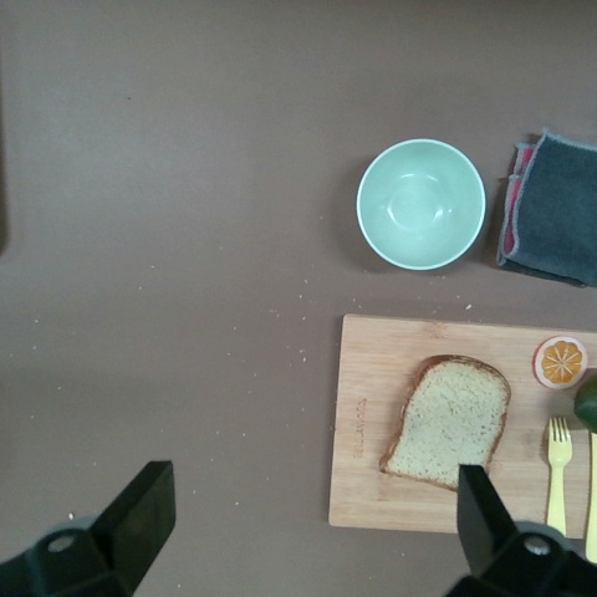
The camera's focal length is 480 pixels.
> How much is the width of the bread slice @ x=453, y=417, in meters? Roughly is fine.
Roughly 0.11 meters
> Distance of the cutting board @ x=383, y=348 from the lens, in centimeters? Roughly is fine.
Roughly 51 centimeters
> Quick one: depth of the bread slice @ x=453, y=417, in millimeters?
Roughly 508 millimeters
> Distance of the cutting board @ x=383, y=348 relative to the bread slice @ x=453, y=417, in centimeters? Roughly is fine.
Roughly 10 centimeters
